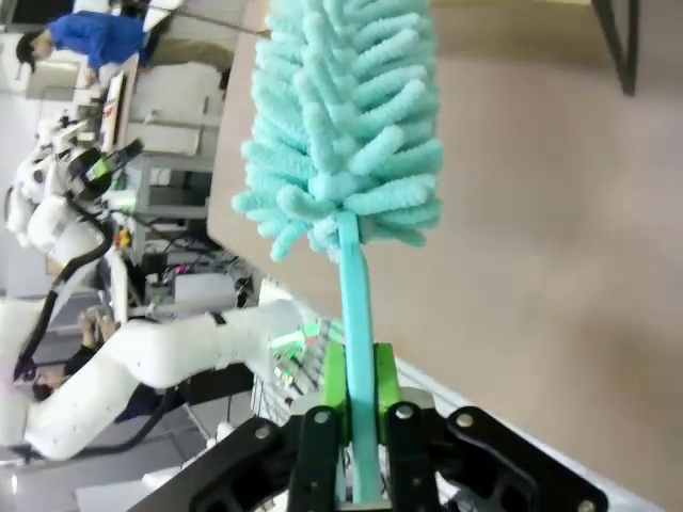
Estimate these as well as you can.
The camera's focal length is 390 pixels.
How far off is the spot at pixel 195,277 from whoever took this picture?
The depth is 234.7 centimetres.

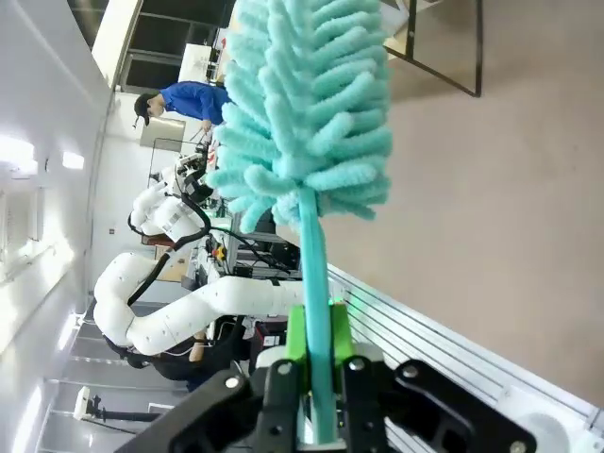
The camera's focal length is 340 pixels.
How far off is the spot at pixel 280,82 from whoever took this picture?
The depth is 13.7 centimetres.

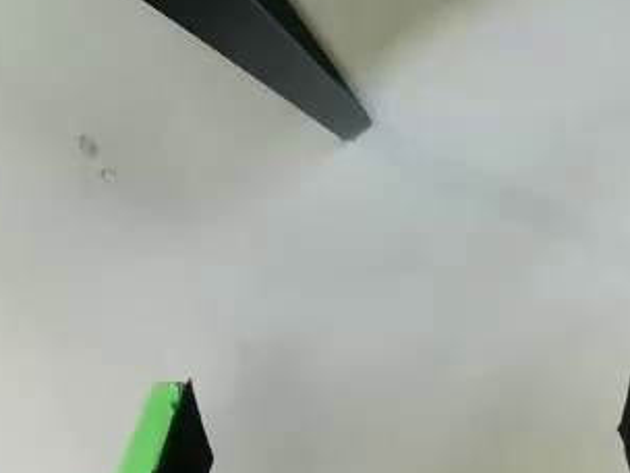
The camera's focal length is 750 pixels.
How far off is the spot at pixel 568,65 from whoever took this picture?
The depth is 23.2 centimetres.

